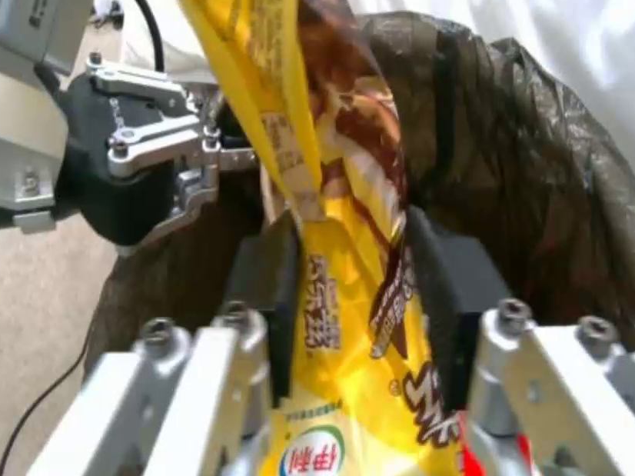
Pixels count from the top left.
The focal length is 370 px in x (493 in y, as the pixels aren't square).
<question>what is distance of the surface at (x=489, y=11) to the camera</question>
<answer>11.6 inches</answer>
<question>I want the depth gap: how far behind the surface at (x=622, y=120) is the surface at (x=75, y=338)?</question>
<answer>20.3 inches</answer>
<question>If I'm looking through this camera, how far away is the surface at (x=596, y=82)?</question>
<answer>9.6 inches</answer>
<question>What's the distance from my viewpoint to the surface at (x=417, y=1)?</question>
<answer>13.3 inches</answer>
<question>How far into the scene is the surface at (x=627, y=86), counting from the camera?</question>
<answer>9.1 inches</answer>
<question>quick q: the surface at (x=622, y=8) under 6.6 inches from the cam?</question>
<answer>No</answer>
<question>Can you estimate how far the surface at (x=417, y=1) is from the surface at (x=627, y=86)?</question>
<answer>6.9 inches</answer>
